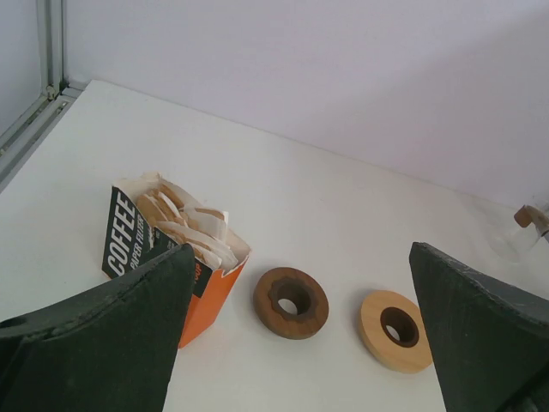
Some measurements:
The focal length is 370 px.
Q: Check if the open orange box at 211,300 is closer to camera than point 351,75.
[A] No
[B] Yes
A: B
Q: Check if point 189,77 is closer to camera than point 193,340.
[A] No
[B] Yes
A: A
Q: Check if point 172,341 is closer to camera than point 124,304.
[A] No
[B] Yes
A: A
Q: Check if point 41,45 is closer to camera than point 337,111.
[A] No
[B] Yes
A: B
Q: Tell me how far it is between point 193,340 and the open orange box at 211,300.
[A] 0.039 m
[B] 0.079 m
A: B
